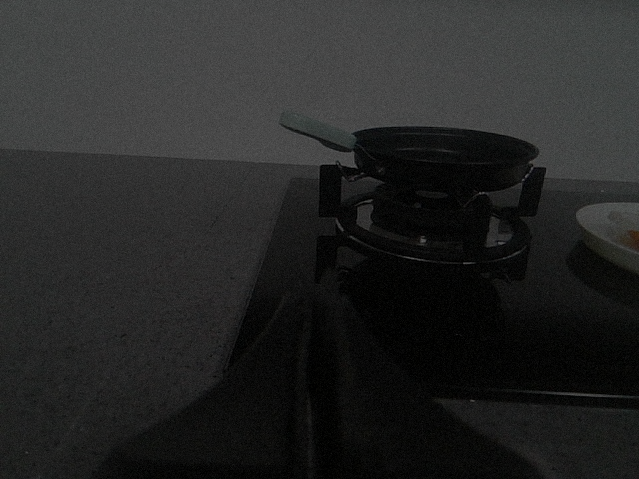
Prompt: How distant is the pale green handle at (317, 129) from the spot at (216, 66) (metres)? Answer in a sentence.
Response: From the spot at (216, 66) to the pale green handle at (317, 129) it is 0.38 meters.

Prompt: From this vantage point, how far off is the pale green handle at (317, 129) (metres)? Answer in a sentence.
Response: From the look of it, the pale green handle at (317, 129) is 0.36 meters from the camera.

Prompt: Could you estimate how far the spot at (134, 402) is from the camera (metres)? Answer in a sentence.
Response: In this image, the depth of the spot at (134, 402) is roughly 0.24 meters.

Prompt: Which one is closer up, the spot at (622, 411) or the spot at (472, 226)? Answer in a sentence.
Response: Between the spot at (472, 226) and the spot at (622, 411), the nearer to the camera turns out to be the spot at (622, 411).

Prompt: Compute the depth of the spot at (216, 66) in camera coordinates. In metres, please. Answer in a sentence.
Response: The range from the camera to the spot at (216, 66) is 0.68 meters.

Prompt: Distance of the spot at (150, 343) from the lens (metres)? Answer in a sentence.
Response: Seen from the camera, the spot at (150, 343) lies at a depth of 0.28 meters.

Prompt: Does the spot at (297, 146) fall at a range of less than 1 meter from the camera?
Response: yes

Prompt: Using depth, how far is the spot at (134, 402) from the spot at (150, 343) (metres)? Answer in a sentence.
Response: The spot at (134, 402) and the spot at (150, 343) sit about 0.05 meters from each other.

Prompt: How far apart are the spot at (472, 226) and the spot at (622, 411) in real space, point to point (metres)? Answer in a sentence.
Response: A straight line from the spot at (472, 226) to the spot at (622, 411) would be 0.19 meters long.

